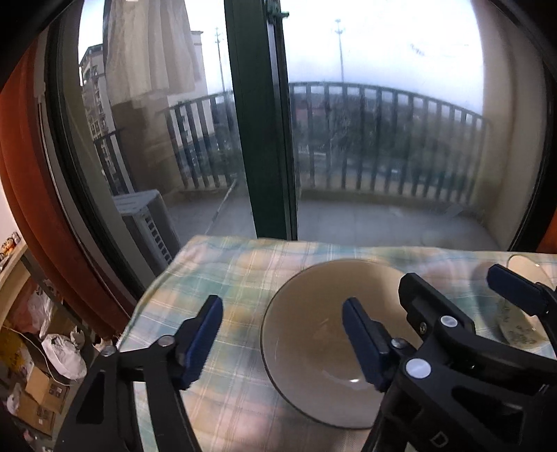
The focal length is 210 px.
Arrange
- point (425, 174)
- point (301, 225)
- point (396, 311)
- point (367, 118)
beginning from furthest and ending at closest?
point (301, 225), point (425, 174), point (367, 118), point (396, 311)

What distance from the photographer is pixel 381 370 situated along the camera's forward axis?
5.8 cm

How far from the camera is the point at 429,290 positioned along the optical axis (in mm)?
71

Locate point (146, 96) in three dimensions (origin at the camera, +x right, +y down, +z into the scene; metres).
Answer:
(-0.423, -0.462, 0.453)

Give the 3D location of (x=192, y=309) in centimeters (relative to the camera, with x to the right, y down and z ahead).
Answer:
(-9.9, 7.5, 21.6)

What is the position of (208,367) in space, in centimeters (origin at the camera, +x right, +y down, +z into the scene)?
(-6.7, 11.5, 16.6)

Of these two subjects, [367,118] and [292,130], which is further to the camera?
[292,130]

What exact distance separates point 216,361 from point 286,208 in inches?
12.56

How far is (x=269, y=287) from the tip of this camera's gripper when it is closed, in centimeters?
10.6

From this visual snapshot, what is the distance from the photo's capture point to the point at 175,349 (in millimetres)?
69

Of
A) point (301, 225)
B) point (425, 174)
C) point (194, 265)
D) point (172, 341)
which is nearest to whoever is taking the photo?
point (172, 341)

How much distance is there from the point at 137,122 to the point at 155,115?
101 mm

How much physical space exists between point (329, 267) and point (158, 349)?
0.432ft

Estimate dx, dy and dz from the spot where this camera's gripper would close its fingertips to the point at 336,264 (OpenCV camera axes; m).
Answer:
(0.044, -0.018, 0.035)

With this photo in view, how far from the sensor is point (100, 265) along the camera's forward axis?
70.3cm

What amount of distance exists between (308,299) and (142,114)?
2.483 ft

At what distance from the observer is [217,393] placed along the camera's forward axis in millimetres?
146

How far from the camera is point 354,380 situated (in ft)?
0.476

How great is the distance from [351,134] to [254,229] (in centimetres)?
28.8

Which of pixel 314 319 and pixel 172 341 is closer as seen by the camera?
pixel 172 341

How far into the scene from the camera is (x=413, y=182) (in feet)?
1.259

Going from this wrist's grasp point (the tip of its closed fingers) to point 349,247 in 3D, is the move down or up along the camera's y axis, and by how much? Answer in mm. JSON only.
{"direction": "up", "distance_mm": 29}

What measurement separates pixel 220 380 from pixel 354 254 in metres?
0.209

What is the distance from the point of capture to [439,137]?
11.84 inches

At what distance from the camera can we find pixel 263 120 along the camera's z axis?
304mm

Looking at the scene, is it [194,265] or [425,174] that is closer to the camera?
[194,265]

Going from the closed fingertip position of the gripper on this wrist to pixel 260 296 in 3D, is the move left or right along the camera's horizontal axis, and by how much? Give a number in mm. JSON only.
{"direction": "left", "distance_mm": 22}
